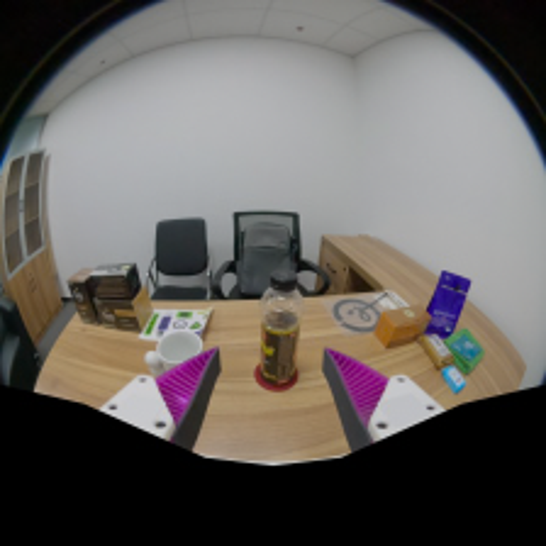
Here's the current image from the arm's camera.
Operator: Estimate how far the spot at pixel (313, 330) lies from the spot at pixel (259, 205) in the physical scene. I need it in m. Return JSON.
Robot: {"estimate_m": 1.274}
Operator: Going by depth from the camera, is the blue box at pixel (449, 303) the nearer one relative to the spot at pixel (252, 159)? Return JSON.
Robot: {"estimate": true}
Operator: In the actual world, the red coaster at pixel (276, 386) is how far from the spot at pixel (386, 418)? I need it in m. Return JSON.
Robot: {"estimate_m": 0.349}
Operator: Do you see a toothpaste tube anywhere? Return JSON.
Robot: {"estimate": false}
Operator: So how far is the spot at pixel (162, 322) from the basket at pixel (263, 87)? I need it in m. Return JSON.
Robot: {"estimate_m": null}
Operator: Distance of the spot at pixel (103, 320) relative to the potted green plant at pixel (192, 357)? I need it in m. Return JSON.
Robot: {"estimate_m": null}
